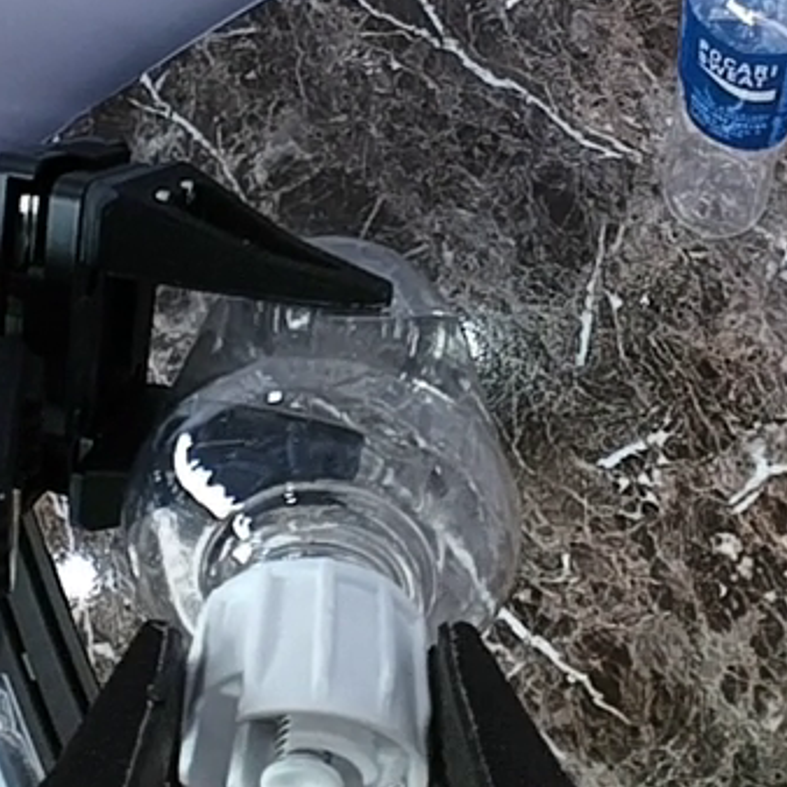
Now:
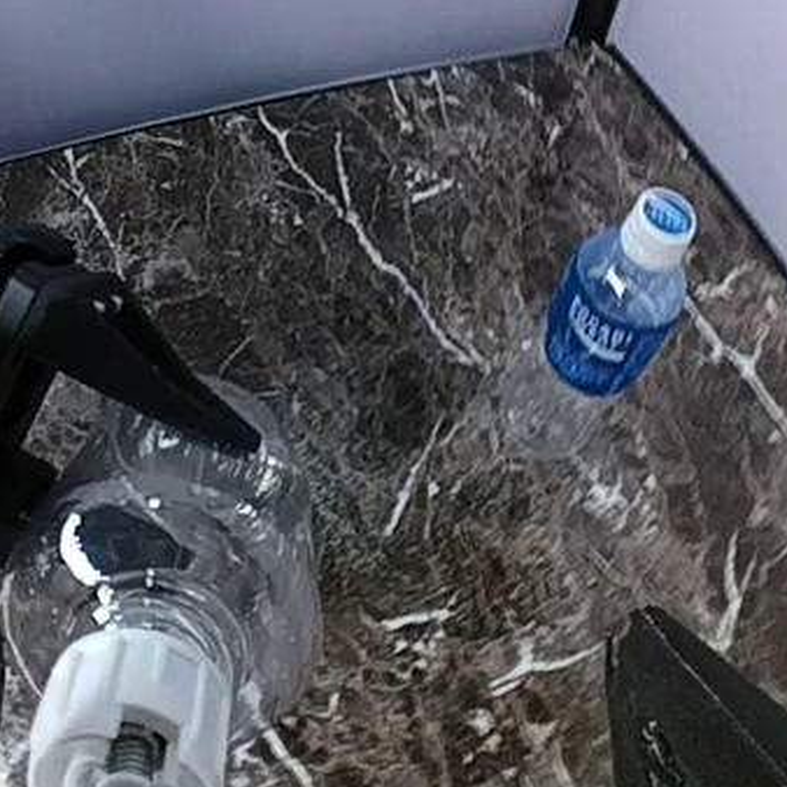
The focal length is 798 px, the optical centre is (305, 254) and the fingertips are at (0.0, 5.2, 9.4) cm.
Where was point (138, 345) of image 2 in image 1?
[219, 224]
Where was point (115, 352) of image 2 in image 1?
[190, 238]
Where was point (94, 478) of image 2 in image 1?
[199, 386]
